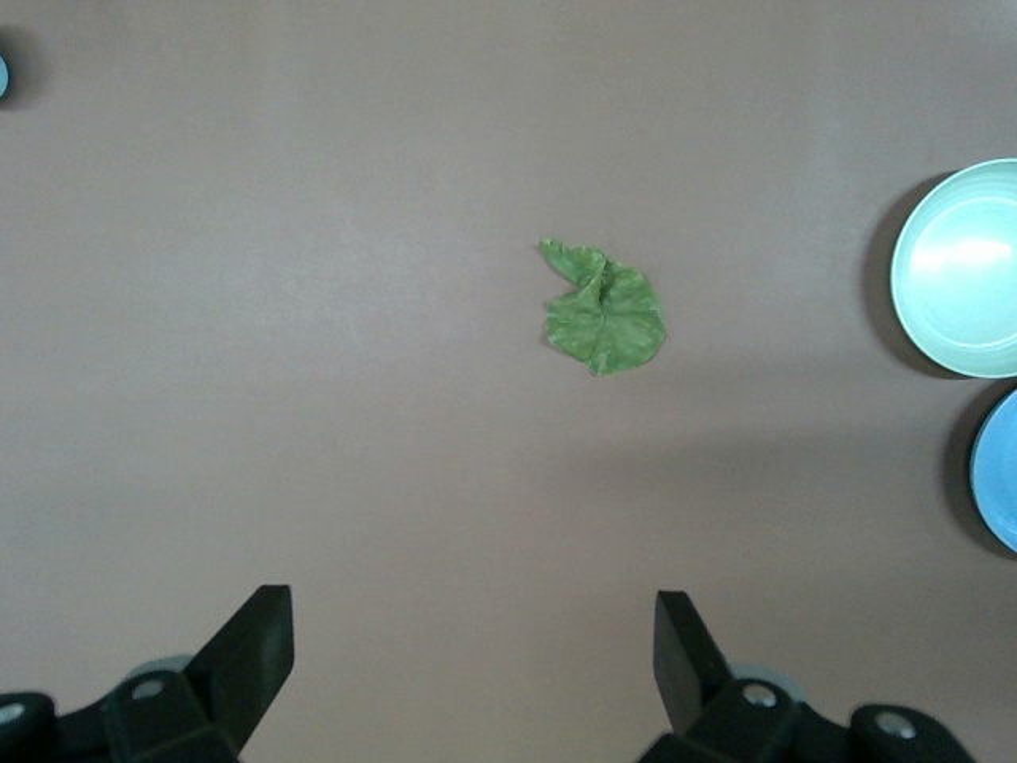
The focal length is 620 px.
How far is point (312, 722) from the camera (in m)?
0.657
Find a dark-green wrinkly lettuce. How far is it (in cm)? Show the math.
Position in the image: (604, 309)
Edge pixels: (599, 250), (607, 374)
Apparent span = sqrt((607 - 599)^2 + (374 - 250)^2) = 124 px
Physical span: about 11.9 cm
Depth = focal length * physical span / apparent span = 620 * 11.9 / 124 = 59.5 cm
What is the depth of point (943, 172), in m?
0.575
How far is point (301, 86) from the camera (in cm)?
58.6
